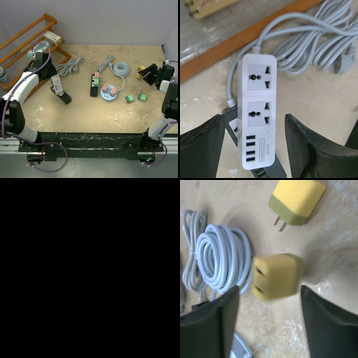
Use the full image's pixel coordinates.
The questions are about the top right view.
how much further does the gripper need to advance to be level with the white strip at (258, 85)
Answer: 6.6 cm.
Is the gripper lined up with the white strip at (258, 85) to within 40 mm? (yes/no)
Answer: Yes.
